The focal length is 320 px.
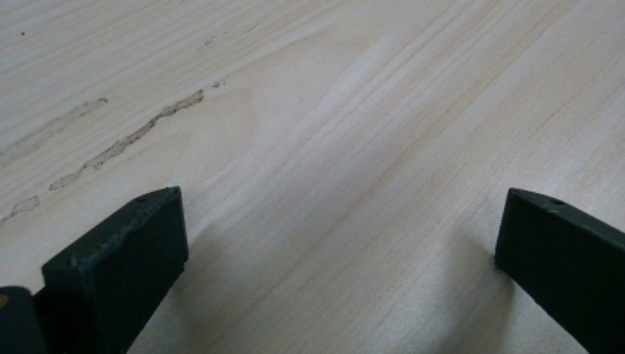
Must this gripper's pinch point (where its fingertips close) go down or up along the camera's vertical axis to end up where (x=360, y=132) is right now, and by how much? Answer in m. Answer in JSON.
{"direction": "up", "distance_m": 0.025}

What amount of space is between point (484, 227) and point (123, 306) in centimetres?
10.5

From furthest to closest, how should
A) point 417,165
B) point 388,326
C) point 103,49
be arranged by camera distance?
point 103,49 > point 417,165 > point 388,326

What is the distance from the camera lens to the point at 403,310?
96 mm

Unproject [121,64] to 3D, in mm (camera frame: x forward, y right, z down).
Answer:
(137, -82, -49)

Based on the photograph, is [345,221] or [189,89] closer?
[345,221]

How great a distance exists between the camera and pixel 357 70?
0.135 m

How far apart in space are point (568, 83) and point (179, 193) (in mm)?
156

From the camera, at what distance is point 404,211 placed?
10.9 cm

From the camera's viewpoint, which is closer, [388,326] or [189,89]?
[388,326]

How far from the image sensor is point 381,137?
0.121m

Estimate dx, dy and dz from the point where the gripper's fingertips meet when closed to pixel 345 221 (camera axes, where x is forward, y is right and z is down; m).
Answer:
(-0.006, 0.001, 0.008)

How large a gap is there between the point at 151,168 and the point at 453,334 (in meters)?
0.114

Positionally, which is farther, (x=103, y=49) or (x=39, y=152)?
(x=103, y=49)

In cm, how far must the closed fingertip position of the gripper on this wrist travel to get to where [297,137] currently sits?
2.8

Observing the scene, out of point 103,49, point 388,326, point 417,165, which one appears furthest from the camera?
point 103,49

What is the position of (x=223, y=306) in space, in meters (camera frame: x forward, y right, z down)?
(0.097, -0.027, 0.039)

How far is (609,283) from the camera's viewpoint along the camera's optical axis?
0.061 m

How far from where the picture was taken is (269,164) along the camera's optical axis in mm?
117

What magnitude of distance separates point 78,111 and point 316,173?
0.098 m

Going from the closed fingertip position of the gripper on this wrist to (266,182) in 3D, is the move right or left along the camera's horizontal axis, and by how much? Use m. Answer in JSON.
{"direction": "left", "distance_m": 0.026}

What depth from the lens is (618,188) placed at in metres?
0.112

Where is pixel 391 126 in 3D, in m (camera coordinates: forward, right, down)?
(0.123, 0.030, -0.020)

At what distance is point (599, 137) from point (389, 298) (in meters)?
0.103

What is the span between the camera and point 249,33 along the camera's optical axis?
0.474 feet

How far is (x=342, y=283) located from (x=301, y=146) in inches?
2.00

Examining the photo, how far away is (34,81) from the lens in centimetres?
13.3
